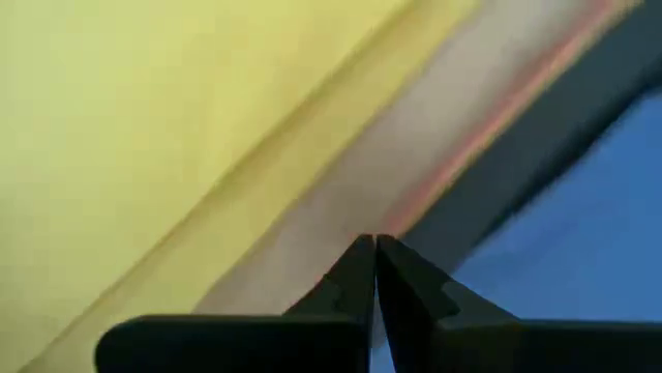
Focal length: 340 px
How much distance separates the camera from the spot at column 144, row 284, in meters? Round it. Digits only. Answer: 0.12
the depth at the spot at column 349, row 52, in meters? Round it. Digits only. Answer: 0.11
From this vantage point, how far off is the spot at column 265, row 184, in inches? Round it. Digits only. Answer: 4
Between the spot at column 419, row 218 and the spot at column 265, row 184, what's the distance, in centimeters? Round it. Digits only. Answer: 5
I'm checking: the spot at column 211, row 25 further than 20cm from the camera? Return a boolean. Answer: false
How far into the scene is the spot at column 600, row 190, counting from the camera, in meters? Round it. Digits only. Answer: 0.11
